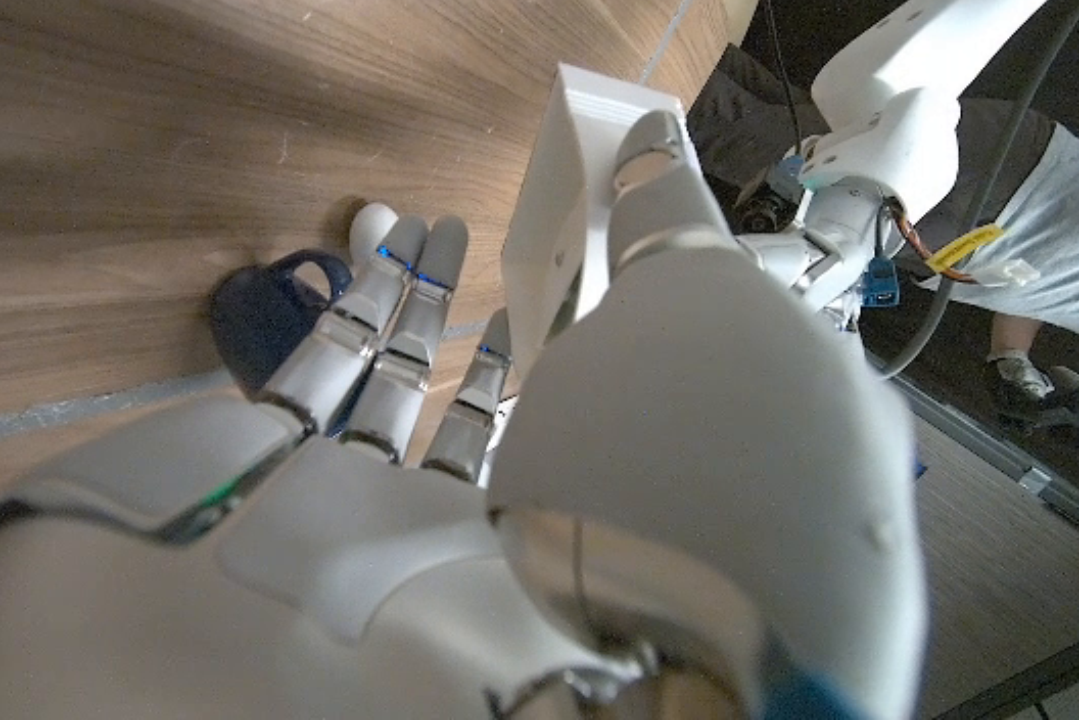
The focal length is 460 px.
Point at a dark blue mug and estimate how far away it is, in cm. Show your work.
Position in the image: (272, 320)
Edges: (220, 358), (313, 250)
Apparent size = sqrt((313 - 220)**2 + (358 - 250)**2) = 143 px
Real size ~ 9.4 cm
Depth = focal length * real size / apparent size = 460 * 9.4 / 143 = 30.2 cm
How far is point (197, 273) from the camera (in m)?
0.296
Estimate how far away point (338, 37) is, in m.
0.277
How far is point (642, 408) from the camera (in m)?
0.061
